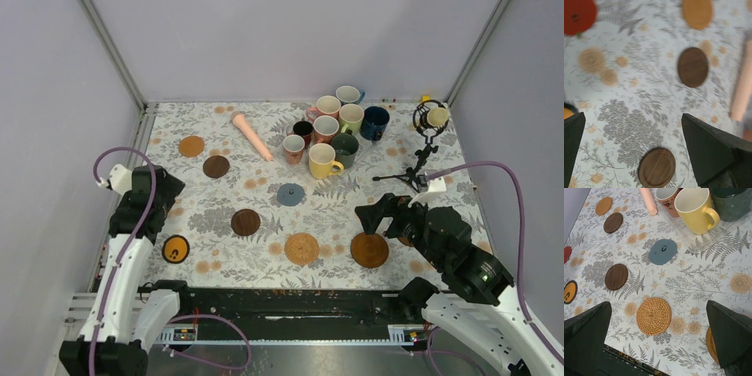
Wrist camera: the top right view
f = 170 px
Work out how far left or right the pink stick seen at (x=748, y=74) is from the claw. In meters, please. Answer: Right 0.284 m
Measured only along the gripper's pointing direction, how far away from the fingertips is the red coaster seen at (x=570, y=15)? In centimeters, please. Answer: 19.6 cm
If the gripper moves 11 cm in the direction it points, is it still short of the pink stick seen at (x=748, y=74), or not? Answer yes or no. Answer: Yes
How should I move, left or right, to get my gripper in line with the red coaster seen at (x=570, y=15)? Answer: Left
